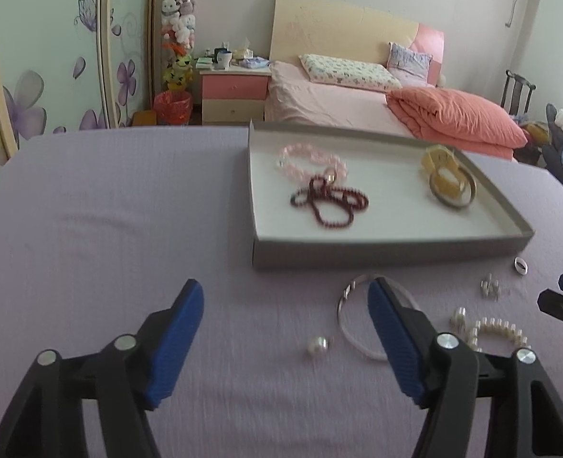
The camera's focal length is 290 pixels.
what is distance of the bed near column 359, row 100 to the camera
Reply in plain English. The z-distance from the camera to the bed near column 359, row 100 is 152.7 centimetres.
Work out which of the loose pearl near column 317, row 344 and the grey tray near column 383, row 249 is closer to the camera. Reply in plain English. Between the loose pearl near column 317, row 344 and the grey tray near column 383, row 249, the lens is nearest to the loose pearl.
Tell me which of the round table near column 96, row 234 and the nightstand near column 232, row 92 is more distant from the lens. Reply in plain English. Of the pair the round table near column 96, row 234 and the nightstand near column 232, row 92, the one farther out is the nightstand.
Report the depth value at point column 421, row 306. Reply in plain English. Point column 421, row 306 is at a depth of 21.6 centimetres.
